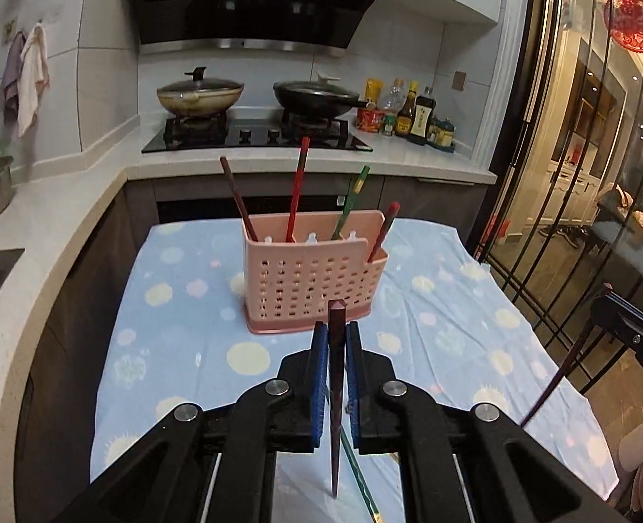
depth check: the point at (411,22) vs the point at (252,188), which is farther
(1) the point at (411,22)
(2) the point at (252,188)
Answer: (1) the point at (411,22)
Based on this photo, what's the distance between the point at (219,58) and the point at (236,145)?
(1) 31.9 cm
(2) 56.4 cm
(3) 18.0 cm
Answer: (2) 56.4 cm
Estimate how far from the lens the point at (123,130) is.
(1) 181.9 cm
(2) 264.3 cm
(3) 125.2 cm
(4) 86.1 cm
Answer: (4) 86.1 cm
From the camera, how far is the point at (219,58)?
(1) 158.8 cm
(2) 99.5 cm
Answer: (2) 99.5 cm
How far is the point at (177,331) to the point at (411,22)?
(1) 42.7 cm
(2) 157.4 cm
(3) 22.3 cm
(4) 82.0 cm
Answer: (2) 157.4 cm
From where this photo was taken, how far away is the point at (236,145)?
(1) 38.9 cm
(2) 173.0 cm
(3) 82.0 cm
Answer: (3) 82.0 cm
